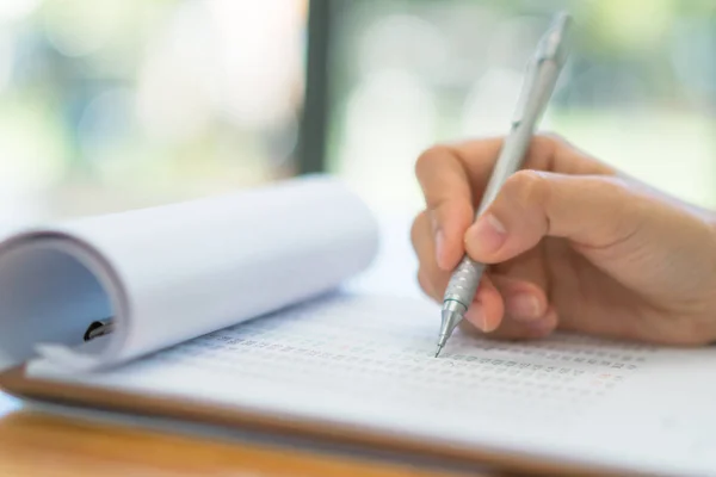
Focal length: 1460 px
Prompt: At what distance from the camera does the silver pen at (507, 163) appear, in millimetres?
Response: Roughly 510 millimetres from the viewpoint.

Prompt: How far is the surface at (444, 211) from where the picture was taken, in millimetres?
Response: Looks like 500 millimetres.

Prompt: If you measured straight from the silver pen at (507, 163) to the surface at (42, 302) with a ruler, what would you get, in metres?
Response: Around 0.169 metres, point to point.

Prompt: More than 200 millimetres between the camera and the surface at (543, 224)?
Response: yes

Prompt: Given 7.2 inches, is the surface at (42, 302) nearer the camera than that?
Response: no

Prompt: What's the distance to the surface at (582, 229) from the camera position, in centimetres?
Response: I'd estimate 47.7 centimetres.

